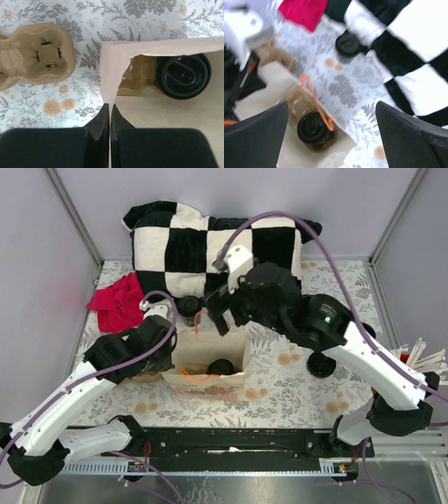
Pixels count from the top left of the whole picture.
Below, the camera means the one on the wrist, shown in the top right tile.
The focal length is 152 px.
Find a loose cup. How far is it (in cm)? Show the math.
Pixel: (349, 43)
Edge pixels: (336, 39), (355, 56)
Size in the image = sqrt((355 - 336)^2 + (56 - 39)^2) = 25 px
Real size: about 8.6 cm
Distance from the camera = focal length * real size / size in the image = 152 * 8.6 / 25 = 52.3 cm
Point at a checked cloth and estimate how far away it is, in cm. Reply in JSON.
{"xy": [427, 45], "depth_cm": 39.4}
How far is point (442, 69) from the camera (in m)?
0.396
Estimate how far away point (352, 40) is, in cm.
49.8
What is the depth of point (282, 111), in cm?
13.2
